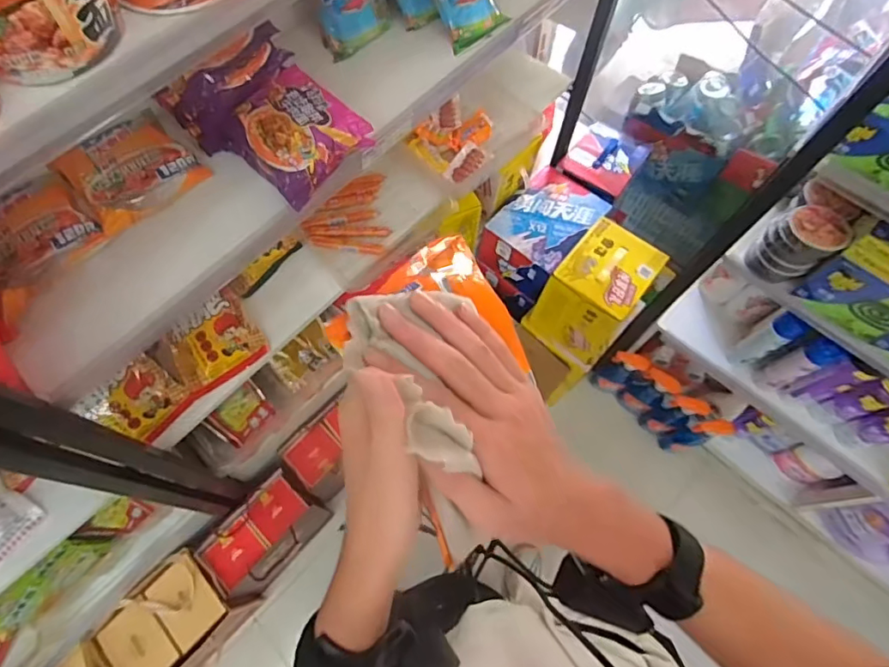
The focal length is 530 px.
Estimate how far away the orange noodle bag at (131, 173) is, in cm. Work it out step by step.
Edge pixels: (81, 202), (178, 139)
Physical size ≈ 16.3 cm
Apparent size = √((178 - 81)² + (202 - 139)²) = 116 px
Depth = focal length × physical size / apparent size = 530 × 16.3 / 116 = 74.5 cm
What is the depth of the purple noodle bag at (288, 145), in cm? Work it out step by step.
Edge pixels: (247, 97), (334, 173)
Physical size ≈ 16.0 cm
Apparent size = √((334 - 247)² + (173 - 97)²) = 116 px
Depth = focal length × physical size / apparent size = 530 × 16.0 / 116 = 73.1 cm
